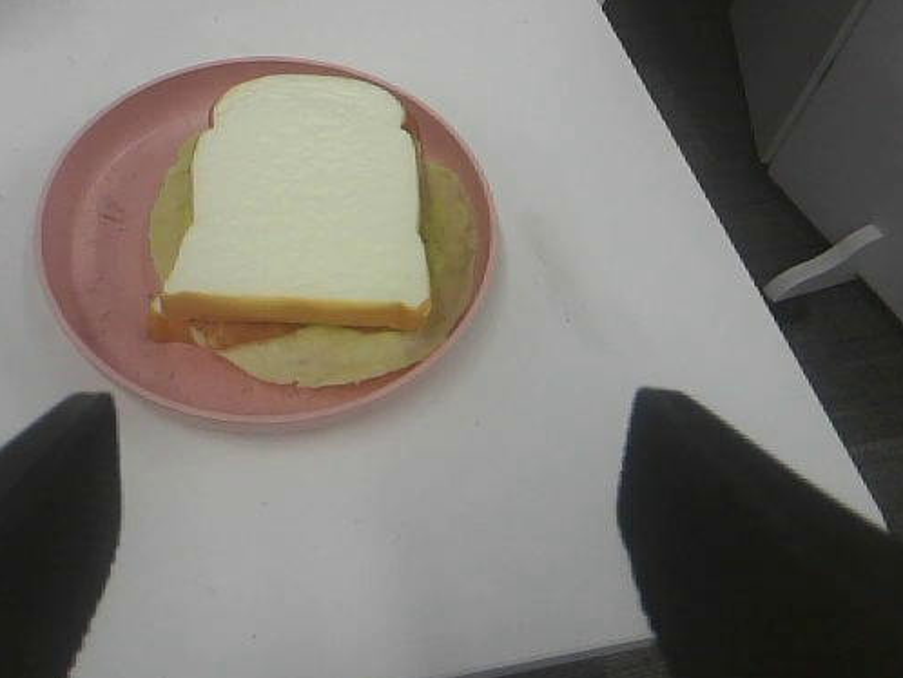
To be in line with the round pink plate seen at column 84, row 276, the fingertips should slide 4.9 inches to the left.
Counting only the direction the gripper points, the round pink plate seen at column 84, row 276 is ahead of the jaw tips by 10.8 inches.
